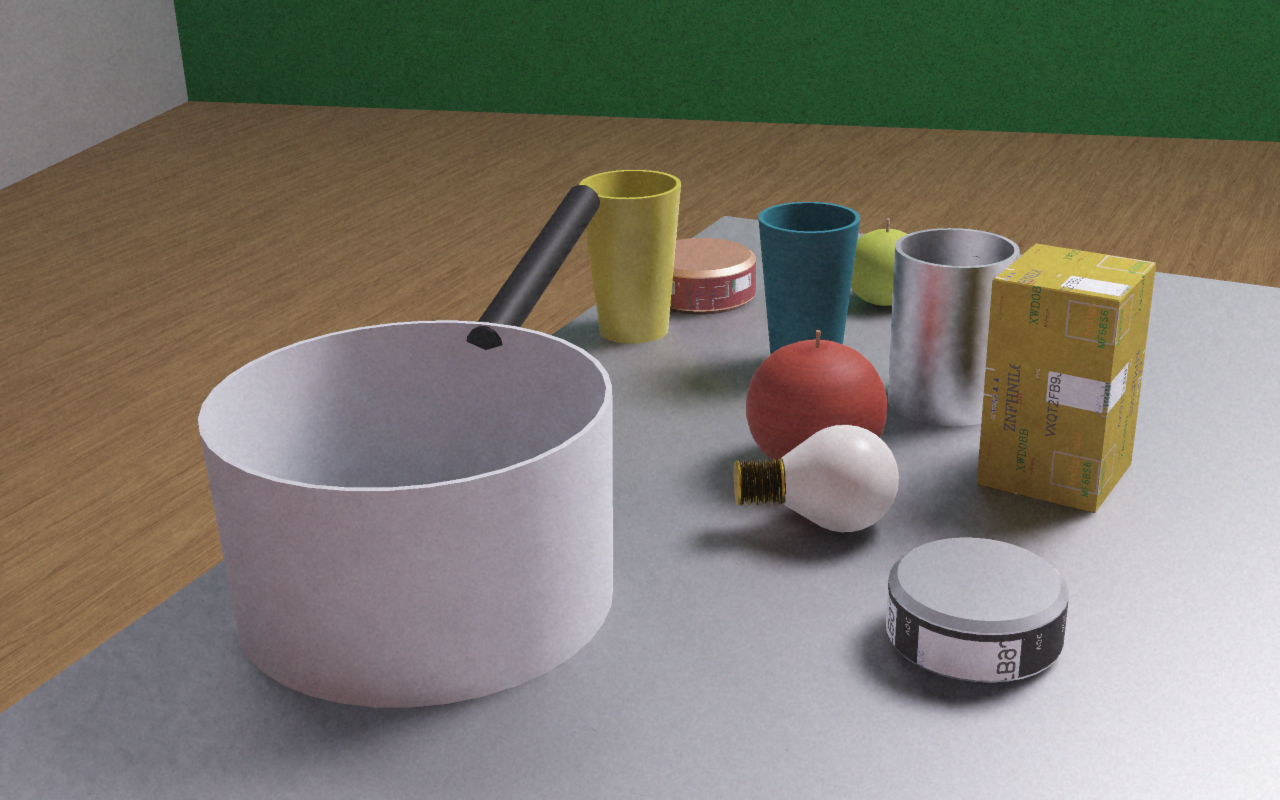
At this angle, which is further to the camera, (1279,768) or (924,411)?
(924,411)

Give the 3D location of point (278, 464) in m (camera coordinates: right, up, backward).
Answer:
(-0.194, -0.035, -0.817)

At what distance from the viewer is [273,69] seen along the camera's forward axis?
468.1cm

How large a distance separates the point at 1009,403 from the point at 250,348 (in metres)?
2.260

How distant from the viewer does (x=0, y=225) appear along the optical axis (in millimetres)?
3655

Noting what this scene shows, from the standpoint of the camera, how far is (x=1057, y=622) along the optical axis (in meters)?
0.710

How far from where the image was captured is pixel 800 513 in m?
0.836

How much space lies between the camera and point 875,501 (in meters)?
0.817

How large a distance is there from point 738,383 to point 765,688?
13.88 inches

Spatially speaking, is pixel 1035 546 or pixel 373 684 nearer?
pixel 373 684

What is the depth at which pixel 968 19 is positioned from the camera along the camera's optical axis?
4134mm

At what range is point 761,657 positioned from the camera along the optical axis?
737mm

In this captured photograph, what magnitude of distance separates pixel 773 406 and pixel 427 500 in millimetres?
275

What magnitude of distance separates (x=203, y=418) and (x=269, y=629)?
0.106 m

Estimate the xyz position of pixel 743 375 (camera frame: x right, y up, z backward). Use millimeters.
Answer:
(71, 17, -1047)

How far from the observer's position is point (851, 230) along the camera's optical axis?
99.6 cm

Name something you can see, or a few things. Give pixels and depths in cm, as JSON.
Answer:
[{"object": "box", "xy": [1064, 374], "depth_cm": 83.8}]

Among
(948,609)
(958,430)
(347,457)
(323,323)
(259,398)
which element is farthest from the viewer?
(323,323)
